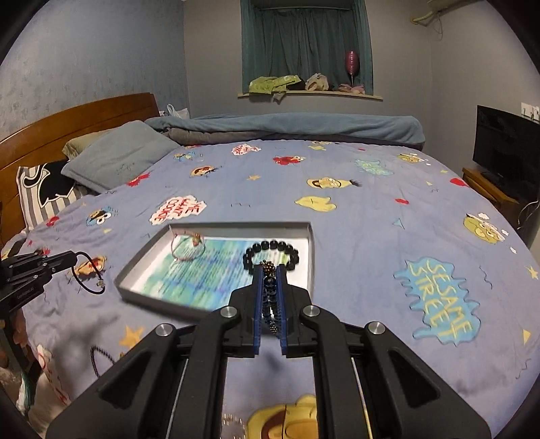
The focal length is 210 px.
distance from camera to the surface at (x=292, y=46): 203 centimetres
viewer distance to the surface at (x=360, y=160): 74 centimetres
distance from the surface at (x=372, y=301) to the surface at (x=397, y=191): 40 centimetres
the surface at (x=413, y=85) or the surface at (x=269, y=346) farther away: The surface at (x=413, y=85)
the surface at (x=112, y=186) depth value: 71 centimetres
viewer distance to the surface at (x=372, y=301): 23 centimetres
